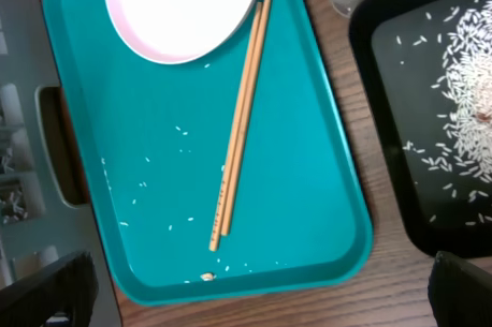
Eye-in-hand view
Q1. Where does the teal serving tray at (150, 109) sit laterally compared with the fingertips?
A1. 4.8 inches left

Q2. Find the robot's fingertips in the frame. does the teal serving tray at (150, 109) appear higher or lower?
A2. higher

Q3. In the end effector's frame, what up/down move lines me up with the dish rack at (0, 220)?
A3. 5.7 inches down

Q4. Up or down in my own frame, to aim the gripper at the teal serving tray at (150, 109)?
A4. down

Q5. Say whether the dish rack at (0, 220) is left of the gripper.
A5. yes

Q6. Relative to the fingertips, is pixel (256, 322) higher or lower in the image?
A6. lower

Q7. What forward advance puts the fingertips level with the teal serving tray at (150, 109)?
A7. roughly 11.1 inches

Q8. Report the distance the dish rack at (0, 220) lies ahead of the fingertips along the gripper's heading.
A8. roughly 8.2 inches

